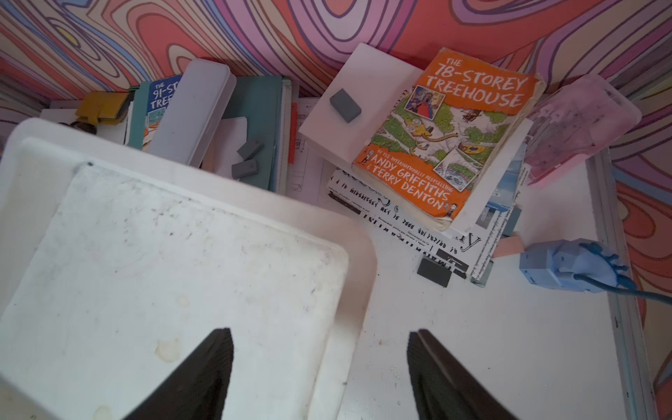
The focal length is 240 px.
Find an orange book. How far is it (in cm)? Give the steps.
Pixel: (451, 121)
Opposite edges: (403, 95), (493, 158)
Span in the image = sqrt((493 - 403)^2 + (158 - 95)^2) = 110 px
True span ≈ 13.0 cm
Depth = focal length * true span / span in the image = 240 * 13.0 / 110 = 28.4 cm
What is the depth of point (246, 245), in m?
0.168
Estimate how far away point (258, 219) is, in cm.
15.2
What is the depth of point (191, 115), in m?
0.393
